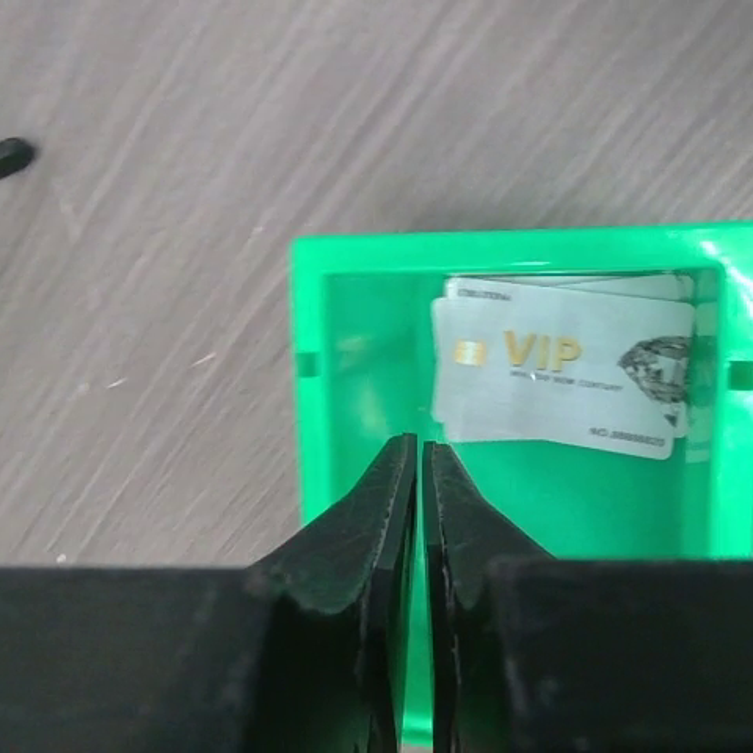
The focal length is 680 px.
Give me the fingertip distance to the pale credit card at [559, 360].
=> Roughly 4.2 inches
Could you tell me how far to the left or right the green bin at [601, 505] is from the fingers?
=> Right 2.6 inches
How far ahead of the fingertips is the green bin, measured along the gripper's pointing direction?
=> Roughly 1.5 inches
